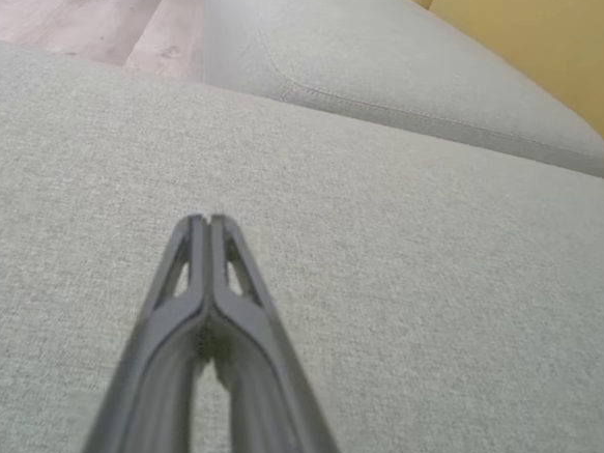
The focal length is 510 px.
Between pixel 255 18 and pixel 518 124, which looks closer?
pixel 518 124

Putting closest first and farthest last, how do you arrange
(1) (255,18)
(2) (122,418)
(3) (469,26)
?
(2) (122,418), (1) (255,18), (3) (469,26)

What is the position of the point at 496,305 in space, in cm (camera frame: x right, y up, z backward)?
(9.6, -3.9, -28.1)

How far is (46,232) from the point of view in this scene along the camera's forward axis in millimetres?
211

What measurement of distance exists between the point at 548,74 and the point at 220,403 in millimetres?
1071

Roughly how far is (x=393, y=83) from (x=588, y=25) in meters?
0.524

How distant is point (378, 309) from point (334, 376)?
1.95 inches

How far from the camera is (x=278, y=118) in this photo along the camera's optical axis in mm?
399

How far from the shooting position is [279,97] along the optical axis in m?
0.649

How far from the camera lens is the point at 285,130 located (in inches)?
15.00

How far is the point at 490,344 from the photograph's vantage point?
0.255m

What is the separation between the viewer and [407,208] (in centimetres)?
33.2

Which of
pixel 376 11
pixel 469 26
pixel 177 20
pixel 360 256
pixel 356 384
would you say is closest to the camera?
pixel 356 384

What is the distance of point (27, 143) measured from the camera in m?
0.258

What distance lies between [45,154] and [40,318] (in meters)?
0.114

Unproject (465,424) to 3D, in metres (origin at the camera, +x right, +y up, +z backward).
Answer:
(0.062, -0.077, -0.217)

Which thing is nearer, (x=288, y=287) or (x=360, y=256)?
(x=288, y=287)

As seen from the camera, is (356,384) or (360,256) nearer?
(356,384)

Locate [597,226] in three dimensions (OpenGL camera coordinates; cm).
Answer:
(20.9, 0.1, -40.6)

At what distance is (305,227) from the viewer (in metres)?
0.278

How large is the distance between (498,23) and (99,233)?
4.175ft

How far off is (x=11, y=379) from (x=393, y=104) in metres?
0.586

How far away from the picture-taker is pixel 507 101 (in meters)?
0.766
